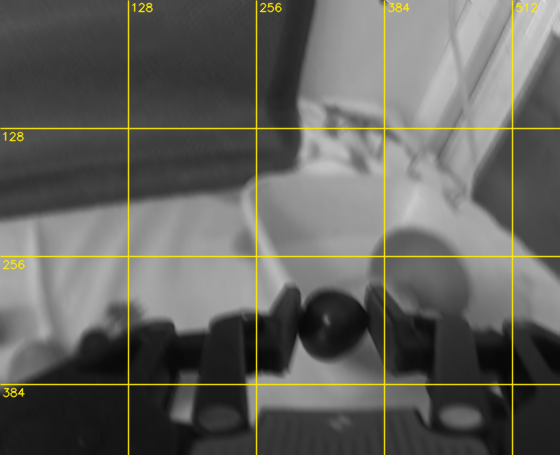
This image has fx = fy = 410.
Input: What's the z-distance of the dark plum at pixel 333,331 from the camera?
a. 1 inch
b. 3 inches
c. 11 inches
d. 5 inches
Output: d. 5 inches
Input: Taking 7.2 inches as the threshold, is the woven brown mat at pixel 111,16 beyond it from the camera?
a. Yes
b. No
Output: a. Yes
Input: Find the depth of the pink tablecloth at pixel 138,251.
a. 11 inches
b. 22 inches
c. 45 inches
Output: a. 11 inches
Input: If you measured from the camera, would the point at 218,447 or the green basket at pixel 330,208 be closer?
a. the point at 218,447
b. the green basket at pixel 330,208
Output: a. the point at 218,447
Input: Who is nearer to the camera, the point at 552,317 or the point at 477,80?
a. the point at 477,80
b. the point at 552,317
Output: b. the point at 552,317
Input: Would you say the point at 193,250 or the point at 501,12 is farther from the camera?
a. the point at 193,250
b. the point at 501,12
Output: b. the point at 501,12
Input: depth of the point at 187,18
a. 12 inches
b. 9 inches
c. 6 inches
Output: a. 12 inches
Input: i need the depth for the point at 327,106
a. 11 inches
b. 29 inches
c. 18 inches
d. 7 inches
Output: c. 18 inches
